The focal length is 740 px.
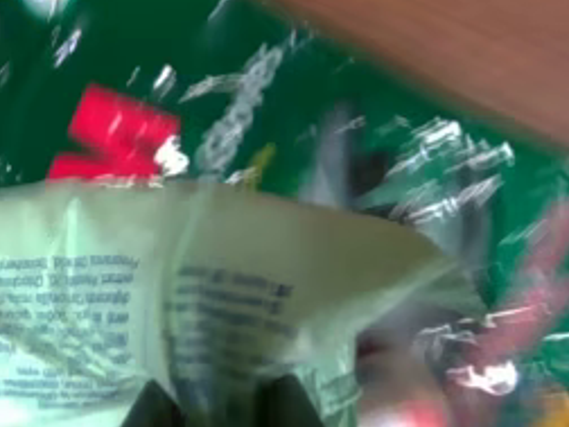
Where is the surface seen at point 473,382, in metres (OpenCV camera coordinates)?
(0.067, 0.060, 0.275)

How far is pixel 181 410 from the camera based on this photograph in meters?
0.083

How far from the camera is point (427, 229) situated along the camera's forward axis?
0.834 feet

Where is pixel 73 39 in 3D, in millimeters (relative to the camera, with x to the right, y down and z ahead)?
(-61, -51, 206)

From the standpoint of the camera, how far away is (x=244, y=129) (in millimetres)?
230

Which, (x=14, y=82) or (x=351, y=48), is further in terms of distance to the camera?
(x=351, y=48)

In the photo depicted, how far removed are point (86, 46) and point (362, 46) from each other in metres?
0.088

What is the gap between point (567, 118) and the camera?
27.2 centimetres

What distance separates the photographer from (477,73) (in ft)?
0.836

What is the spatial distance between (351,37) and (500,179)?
73mm

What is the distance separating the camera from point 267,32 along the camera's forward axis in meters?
0.225

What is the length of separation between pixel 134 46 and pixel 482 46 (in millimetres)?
119

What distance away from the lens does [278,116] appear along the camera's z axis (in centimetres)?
23.3

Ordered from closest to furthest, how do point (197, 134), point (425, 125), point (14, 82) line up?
point (14, 82)
point (197, 134)
point (425, 125)

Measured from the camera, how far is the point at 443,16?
245 mm

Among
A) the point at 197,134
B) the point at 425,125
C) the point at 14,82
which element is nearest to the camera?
the point at 14,82

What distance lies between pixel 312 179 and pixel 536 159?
0.274 feet

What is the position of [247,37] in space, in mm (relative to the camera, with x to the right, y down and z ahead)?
(-12, -55, 223)

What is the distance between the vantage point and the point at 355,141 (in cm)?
24.2

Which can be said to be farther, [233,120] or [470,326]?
[470,326]

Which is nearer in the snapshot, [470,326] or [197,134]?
[197,134]

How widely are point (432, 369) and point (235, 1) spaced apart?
0.144 metres
